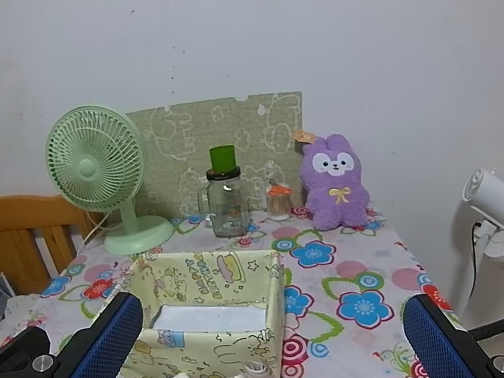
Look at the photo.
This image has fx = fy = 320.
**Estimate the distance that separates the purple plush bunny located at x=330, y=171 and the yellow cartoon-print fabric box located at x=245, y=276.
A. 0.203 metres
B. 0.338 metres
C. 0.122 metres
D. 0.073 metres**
B

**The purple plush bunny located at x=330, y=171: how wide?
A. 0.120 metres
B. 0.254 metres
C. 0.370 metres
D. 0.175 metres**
A

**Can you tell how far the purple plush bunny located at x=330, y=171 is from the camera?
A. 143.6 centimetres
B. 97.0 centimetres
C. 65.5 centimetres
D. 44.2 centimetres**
C

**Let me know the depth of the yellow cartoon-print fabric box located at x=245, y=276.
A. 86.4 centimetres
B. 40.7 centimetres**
B

